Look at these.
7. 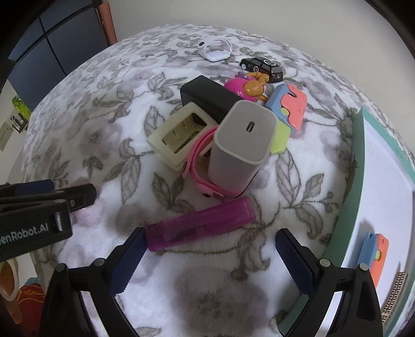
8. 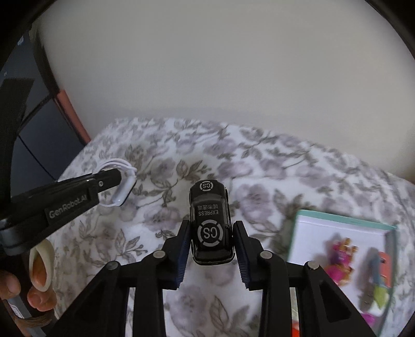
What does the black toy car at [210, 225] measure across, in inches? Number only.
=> 1.2
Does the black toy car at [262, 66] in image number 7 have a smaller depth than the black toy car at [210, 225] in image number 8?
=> no
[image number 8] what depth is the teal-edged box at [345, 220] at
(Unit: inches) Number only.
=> 7.0
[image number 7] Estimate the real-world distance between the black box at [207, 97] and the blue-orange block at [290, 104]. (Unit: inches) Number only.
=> 3.5
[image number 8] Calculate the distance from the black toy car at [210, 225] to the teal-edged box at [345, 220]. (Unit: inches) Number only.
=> 8.8
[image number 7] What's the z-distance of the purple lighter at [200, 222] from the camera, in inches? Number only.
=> 4.1
